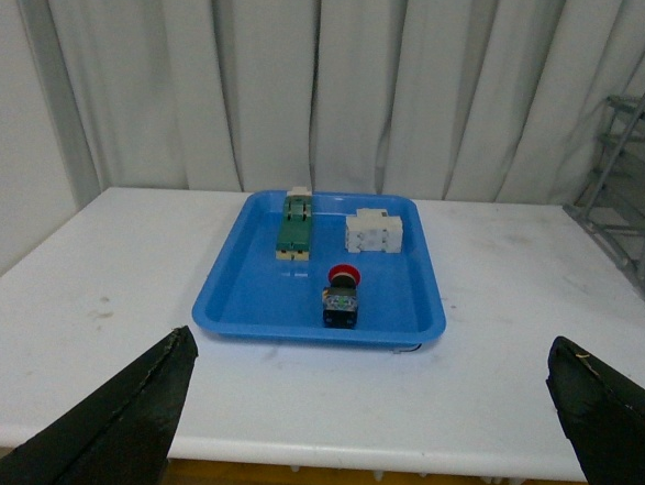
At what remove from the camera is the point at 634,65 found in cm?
59.9

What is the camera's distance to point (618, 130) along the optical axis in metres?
0.639

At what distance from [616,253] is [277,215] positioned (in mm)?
500

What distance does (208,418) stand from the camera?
15.03 inches

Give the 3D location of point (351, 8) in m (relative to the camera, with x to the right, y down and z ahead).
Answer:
(0.038, -0.309, 0.574)

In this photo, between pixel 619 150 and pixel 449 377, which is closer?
pixel 449 377

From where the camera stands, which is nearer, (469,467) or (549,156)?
(469,467)

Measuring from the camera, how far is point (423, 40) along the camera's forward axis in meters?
0.583

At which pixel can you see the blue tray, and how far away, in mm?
(249, 301), 518 mm

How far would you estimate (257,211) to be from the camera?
2.252 feet

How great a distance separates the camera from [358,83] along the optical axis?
628 mm

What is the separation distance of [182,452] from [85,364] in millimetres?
147

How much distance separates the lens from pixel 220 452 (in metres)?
0.361

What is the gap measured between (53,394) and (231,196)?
429 millimetres

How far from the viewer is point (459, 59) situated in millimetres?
602

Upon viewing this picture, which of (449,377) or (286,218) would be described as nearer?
(449,377)

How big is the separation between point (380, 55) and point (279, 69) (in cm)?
14.4

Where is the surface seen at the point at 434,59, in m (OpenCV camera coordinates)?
(0.154, -0.251, 0.598)
